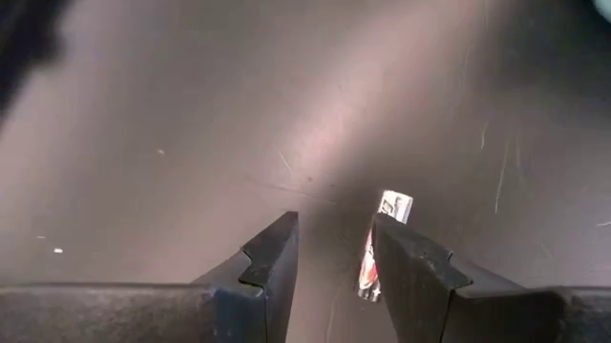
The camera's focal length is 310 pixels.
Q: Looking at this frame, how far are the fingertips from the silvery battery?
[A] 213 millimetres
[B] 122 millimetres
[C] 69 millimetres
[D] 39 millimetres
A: D
